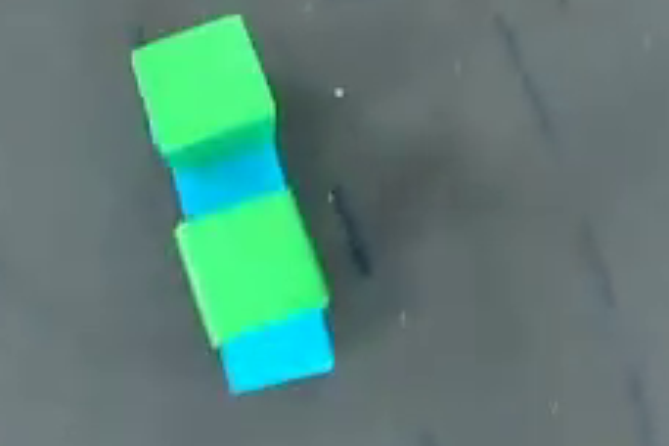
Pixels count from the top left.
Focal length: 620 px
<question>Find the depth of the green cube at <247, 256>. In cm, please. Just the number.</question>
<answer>14.3</answer>
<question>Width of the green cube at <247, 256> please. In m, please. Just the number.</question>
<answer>0.029</answer>
